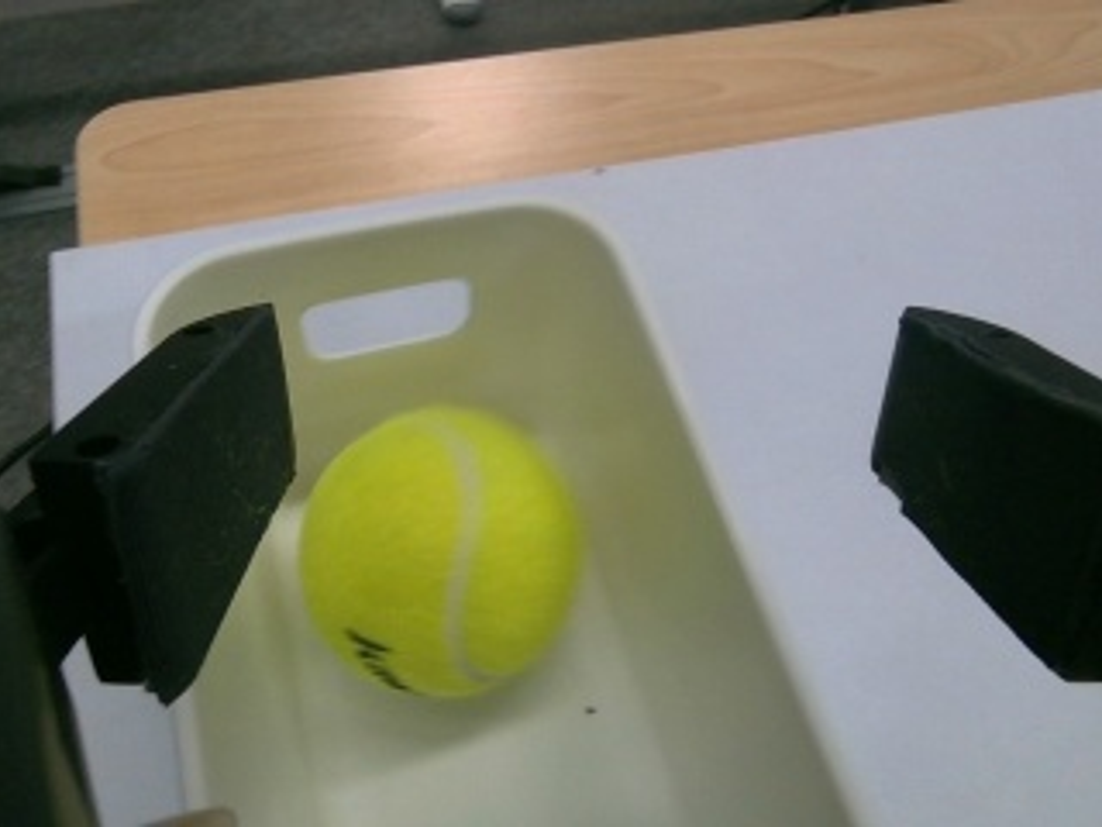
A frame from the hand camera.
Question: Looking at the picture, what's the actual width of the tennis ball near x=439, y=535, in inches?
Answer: 2.4

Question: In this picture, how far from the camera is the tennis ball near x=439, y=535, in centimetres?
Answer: 15.4

